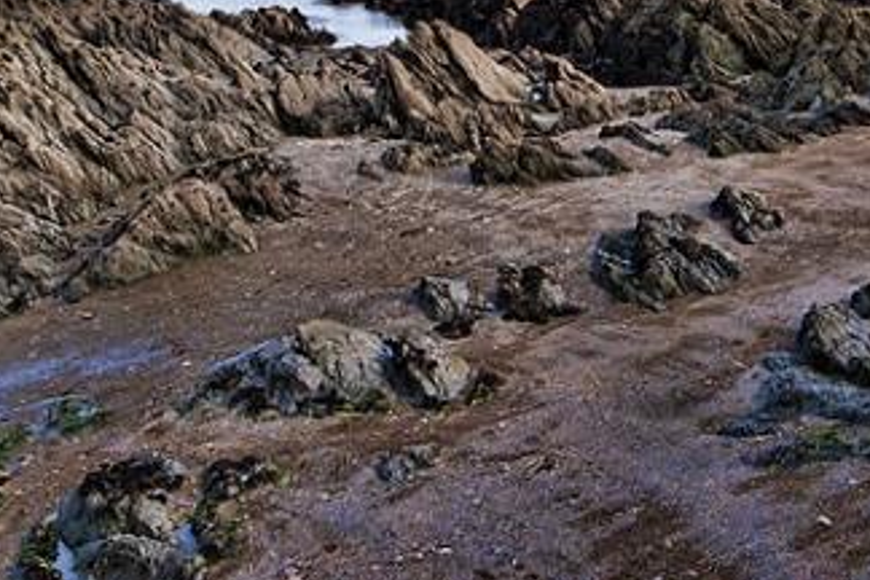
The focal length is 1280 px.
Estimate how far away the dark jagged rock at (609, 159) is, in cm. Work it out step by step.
Opposite edges: (581, 158), (629, 158)
Physical span ≈ 31.8 cm
Apparent span = 629 - 581 = 48 px
Depth = focal length × physical span / apparent span = 1280 × 31.8 / 48 = 848.0 cm
